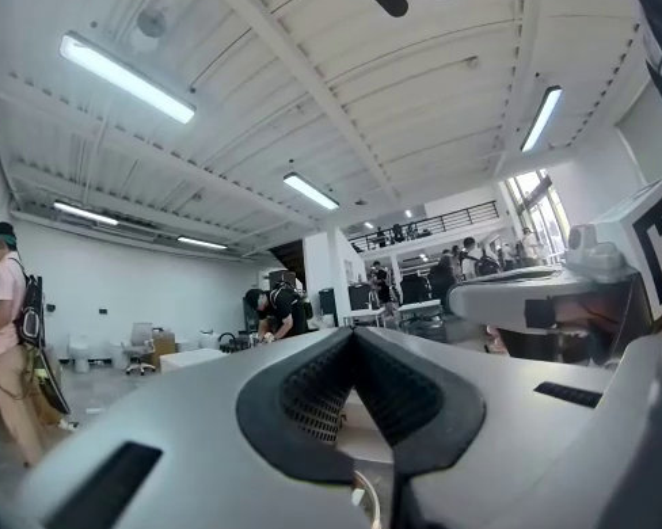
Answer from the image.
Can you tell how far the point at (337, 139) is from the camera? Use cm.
225.2 centimetres
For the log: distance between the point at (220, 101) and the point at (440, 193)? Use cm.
397.4 centimetres
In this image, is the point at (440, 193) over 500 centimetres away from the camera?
no
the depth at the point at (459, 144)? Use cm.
241.6 centimetres
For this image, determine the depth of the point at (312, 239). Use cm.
547.8 centimetres
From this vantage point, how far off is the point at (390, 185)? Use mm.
3306 millimetres
